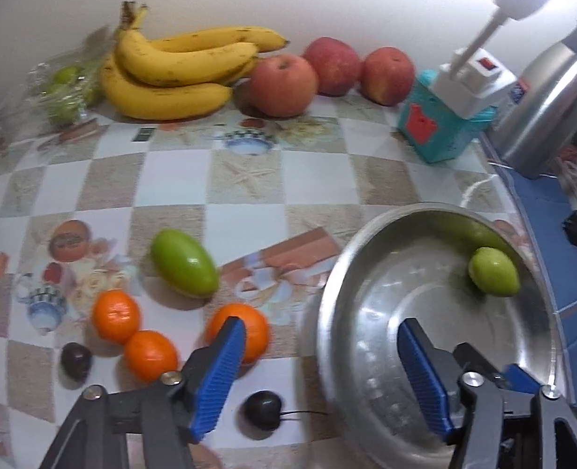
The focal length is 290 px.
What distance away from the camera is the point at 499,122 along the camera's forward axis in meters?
0.319

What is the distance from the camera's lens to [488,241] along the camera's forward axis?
8.69 inches

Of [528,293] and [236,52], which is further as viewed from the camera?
[236,52]

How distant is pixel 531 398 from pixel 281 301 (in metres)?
0.166

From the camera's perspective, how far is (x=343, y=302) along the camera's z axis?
7.21 inches

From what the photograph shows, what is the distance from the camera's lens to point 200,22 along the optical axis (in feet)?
0.956

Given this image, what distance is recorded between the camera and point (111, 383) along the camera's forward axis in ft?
0.511

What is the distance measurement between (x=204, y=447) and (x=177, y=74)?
0.314 m

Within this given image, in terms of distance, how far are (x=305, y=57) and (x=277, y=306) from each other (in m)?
0.286

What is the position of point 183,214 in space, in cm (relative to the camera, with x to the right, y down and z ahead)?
(-8.6, -1.6, 22.3)

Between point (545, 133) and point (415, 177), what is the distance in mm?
242

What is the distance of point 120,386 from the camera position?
0.512 ft

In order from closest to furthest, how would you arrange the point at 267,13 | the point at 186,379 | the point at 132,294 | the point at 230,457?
the point at 186,379
the point at 230,457
the point at 132,294
the point at 267,13

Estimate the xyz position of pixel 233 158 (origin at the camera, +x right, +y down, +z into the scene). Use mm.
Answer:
(-51, -70, 255)

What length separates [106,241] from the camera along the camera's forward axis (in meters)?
0.205

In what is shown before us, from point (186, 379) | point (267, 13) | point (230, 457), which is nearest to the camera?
point (186, 379)

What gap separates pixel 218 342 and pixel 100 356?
0.141 m

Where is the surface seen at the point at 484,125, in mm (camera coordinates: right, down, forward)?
(211, -123, 246)

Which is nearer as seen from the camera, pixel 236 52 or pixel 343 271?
pixel 343 271

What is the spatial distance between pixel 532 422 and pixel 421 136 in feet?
0.957

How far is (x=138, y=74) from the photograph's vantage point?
0.238 metres

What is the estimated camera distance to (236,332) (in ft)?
0.341

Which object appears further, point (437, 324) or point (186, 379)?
point (437, 324)
